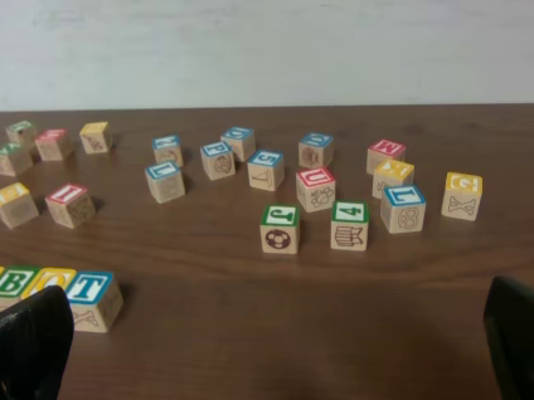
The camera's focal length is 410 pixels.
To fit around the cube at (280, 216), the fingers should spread 3.1 centimeters.
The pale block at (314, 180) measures 3.7 centimeters across.
